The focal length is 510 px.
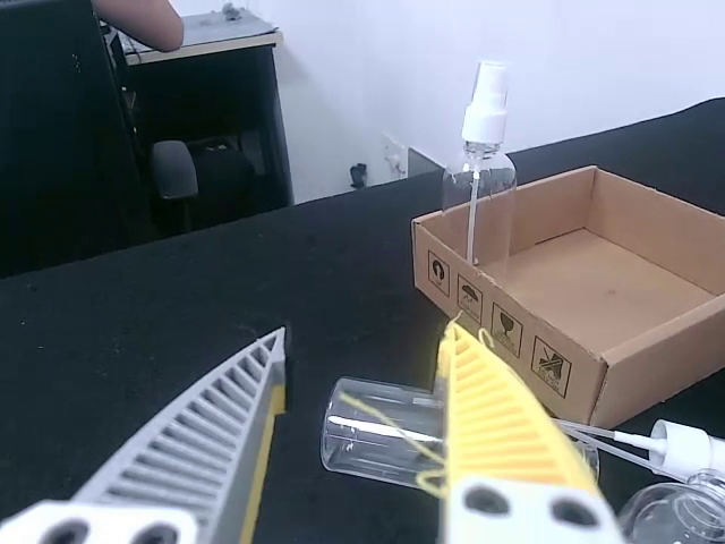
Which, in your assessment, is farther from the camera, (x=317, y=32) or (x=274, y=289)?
(x=317, y=32)

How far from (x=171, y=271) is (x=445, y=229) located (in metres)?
0.229

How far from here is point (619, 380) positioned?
24.3 centimetres

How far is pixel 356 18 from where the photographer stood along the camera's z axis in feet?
5.186

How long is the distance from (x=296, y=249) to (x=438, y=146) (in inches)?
38.75

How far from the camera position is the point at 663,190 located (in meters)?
0.482

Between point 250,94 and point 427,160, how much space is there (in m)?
0.627

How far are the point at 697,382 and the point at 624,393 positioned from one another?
6.9 cm

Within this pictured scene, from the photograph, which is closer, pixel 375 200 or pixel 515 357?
pixel 515 357

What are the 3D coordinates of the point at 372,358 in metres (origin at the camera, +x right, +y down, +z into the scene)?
(0.016, 0.060, 0.322)

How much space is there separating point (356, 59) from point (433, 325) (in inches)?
57.56

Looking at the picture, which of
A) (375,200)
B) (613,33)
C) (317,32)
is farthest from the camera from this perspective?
(317,32)

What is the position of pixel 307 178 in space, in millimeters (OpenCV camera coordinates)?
(-139, -296, 1793)

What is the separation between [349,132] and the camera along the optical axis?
5.707 feet

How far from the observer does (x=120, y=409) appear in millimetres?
299

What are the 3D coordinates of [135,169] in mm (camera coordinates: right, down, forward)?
(-275, -122, 670)

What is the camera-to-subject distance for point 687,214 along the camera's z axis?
34.7cm

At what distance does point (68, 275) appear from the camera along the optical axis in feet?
1.436

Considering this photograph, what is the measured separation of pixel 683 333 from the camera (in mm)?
251

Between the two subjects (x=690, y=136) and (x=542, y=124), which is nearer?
(x=690, y=136)

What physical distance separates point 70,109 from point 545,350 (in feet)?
1.971

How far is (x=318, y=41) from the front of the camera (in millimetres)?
1588

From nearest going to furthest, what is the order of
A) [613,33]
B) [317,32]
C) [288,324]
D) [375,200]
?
1. [288,324]
2. [375,200]
3. [613,33]
4. [317,32]
